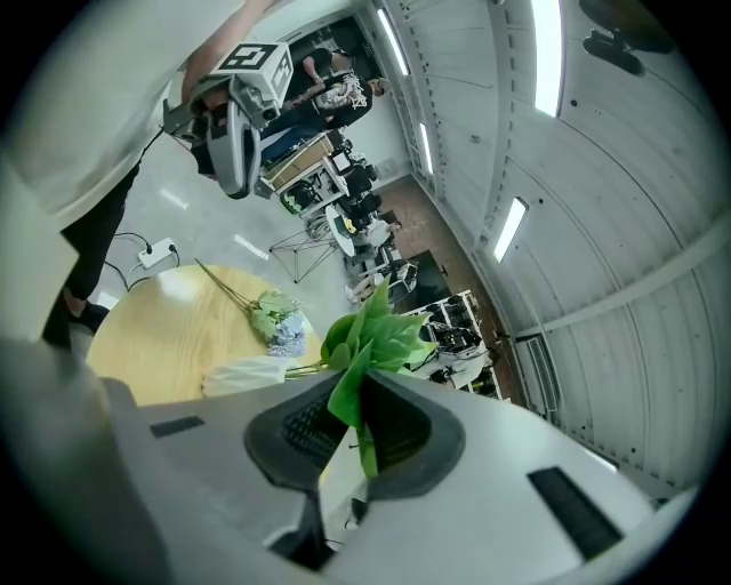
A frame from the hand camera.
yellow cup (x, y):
not in view
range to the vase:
0.5 ft
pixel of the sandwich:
not visible
